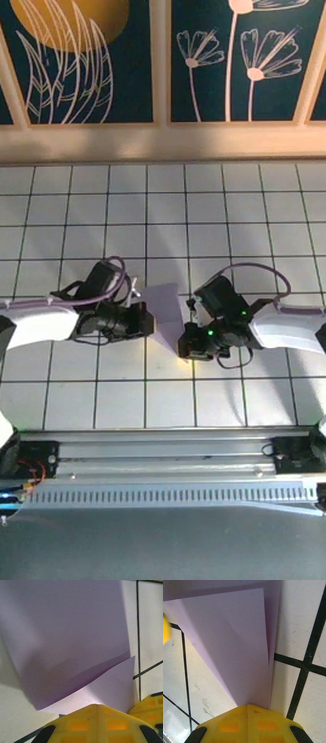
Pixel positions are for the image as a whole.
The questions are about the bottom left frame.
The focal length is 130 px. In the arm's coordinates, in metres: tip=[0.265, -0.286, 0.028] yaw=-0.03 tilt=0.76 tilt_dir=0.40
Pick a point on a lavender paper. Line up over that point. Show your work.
Lavender paper: pixel (71, 641)
Where the gripper would land: (80, 701)
Offset right in the image ≈ -0.007 m
Offset up in the image ≈ 0.049 m
Image right, in the arm's axes = (cos(yaw), sin(yaw)) = (cos(-0.03), sin(-0.03)) = (1.000, -0.030)
Image up, in the arm's axes = (-sin(yaw), cos(yaw)) = (0.030, 1.000)
Move = offset right · image right + offset up · image up = -0.007 · (1.000, -0.030) + 0.049 · (0.030, 1.000) = (-0.006, 0.049) m
New position = tip + move = (0.265, -0.286) + (-0.006, 0.049) = (0.259, -0.237) m
Distance to move = √((-0.006)² + 0.049²) = 0.049 m
Lined up before moving (within 0.02 m)? 0.049 ≥ 0.02, so no
